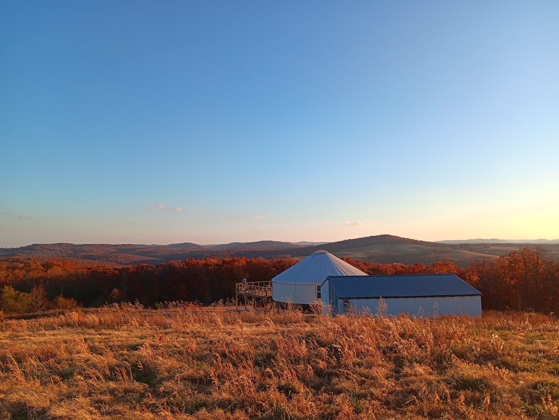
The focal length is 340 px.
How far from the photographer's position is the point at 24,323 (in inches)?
392

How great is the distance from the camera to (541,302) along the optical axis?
2828 cm

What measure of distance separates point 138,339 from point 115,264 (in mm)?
67273

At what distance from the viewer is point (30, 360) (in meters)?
5.66

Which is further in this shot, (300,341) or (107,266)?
(107,266)

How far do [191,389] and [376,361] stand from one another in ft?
8.76

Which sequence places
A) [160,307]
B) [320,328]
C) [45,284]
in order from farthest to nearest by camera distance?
[45,284] → [160,307] → [320,328]

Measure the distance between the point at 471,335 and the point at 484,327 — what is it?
5.71ft

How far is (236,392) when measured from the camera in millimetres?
4367

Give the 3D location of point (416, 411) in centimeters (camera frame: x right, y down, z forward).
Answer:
(155, 229, 390)

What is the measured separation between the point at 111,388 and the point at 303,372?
267 cm

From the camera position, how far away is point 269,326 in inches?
312

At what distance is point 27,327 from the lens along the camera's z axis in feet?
31.6

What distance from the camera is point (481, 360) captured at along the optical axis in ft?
17.5

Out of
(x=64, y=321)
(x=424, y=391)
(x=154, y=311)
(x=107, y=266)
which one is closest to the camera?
(x=424, y=391)

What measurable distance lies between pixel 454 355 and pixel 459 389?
96 cm

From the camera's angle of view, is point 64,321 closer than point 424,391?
No

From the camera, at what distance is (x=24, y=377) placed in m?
5.23

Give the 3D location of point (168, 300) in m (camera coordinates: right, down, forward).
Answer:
(-14.89, 12.13, 46.16)

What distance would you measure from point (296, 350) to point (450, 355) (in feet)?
7.84

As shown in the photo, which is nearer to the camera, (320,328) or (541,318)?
(320,328)

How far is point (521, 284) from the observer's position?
2905cm

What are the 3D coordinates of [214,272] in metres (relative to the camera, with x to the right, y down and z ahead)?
(-9.09, 8.64, 47.62)
